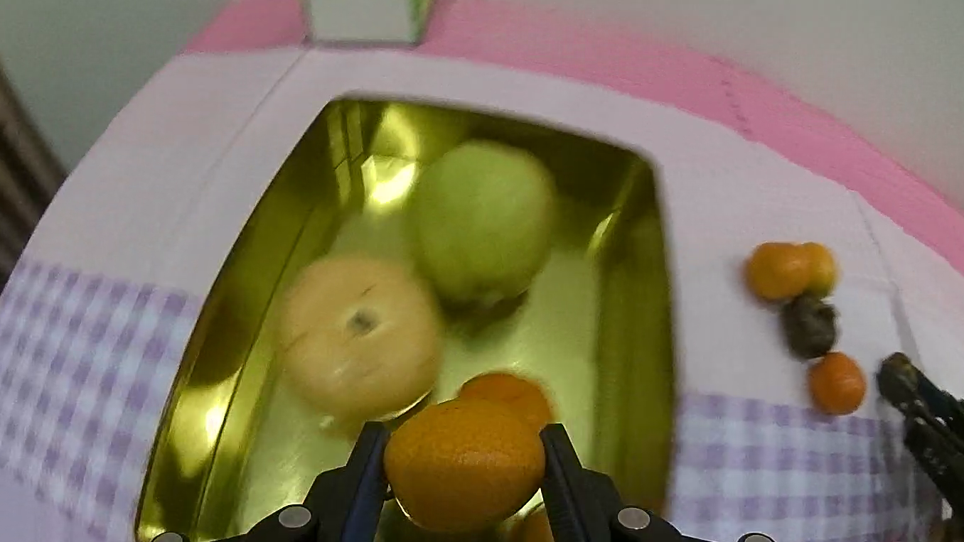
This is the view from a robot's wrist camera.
| true width of the green fruit at pixel column 481, row 212 | 5.9 centimetres. |
